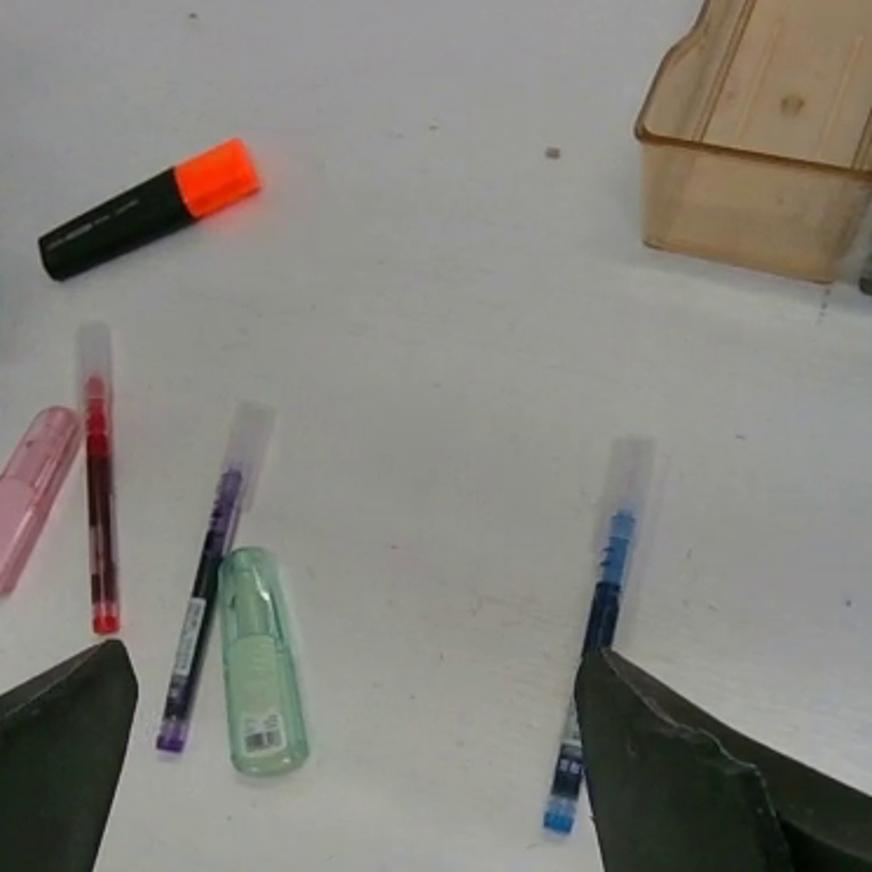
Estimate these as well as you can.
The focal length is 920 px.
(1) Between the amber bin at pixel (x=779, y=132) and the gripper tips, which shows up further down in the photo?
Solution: the gripper tips
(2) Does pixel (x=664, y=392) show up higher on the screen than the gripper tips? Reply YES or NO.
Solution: YES
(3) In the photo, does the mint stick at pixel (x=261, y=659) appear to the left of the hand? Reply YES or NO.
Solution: YES
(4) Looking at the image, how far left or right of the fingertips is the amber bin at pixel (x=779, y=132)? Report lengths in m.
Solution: right 0.157 m
